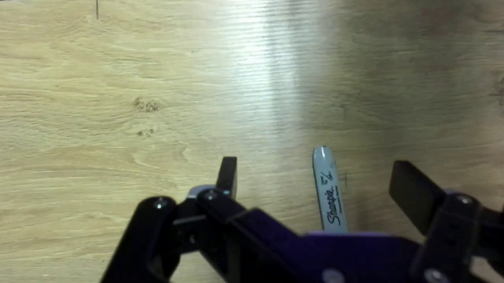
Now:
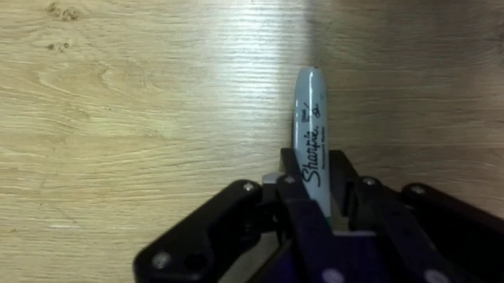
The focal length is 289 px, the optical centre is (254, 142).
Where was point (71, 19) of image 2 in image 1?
[153, 109]
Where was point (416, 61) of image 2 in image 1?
[432, 118]
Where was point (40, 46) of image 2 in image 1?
[131, 133]
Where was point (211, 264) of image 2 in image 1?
on the gripper
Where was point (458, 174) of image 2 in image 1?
hidden
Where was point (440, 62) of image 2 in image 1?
[452, 117]
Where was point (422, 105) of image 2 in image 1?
[439, 153]
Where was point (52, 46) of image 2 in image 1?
[141, 132]
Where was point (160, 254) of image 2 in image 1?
on the gripper
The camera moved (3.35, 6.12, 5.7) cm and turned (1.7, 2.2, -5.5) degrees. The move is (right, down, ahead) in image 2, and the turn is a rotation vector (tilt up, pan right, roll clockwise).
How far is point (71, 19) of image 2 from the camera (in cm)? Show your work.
Match in image 1: (153, 109)
Lens distortion: small
Corrected for the turn = (153, 109) rotated by (-1.7, -2.2, 5.5) degrees = (144, 107)
Parallax in y = 107 - 19 = 88 px
Pixels from centre = 107 - 142 = -35 px
Depth = (focal length * move down - pixels from centre * move ahead) / parallax = (289 * 6.12 - (-35) * 5.7) / 88 = (1768.68 - (-199.5)) / 88 = 1968.18 / 88 = 22.4 cm
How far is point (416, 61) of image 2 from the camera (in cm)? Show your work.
Match in image 1: (432, 118)
Lens distortion: small
Corrected for the turn = (432, 118) rotated by (-1.7, -2.2, 5.5) degrees = (418, 143)
Parallax in y = 143 - 61 = 82 px
Pixels from centre = 143 - 142 = 1 px
Depth = (focal length * move down - pixels from centre * move ahead) / parallax = (289 * 6.12 - 1 * 5.7) / 82 = (1768.68 - 5.7) / 82 = 1762.98 / 82 = 21.5 cm
